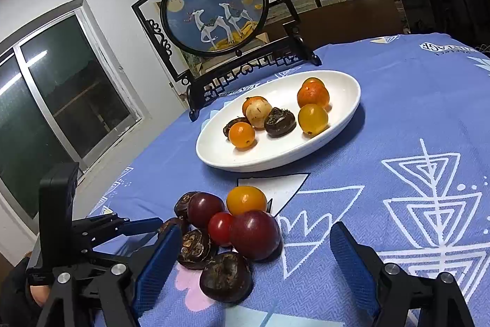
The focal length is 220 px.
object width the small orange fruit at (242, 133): 37 mm
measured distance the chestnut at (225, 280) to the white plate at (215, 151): 219 mm
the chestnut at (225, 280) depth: 139 mm
